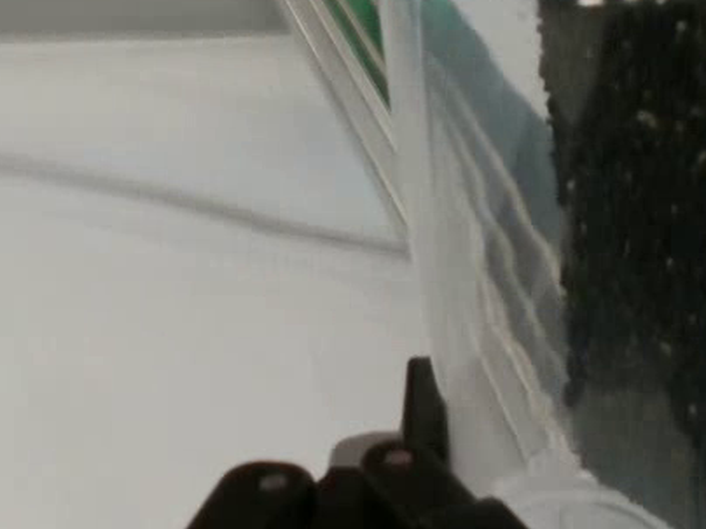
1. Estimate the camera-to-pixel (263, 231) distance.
28.9 in
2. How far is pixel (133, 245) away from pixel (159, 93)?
6.6 in
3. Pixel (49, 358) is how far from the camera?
25.1 in
